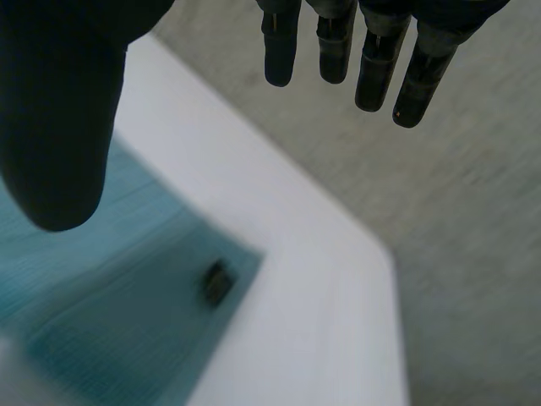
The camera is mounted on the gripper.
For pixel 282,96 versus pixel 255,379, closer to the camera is pixel 255,379.
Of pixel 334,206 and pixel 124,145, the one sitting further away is pixel 334,206.
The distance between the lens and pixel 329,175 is 67 cm.
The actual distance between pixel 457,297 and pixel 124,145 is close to 67 cm.
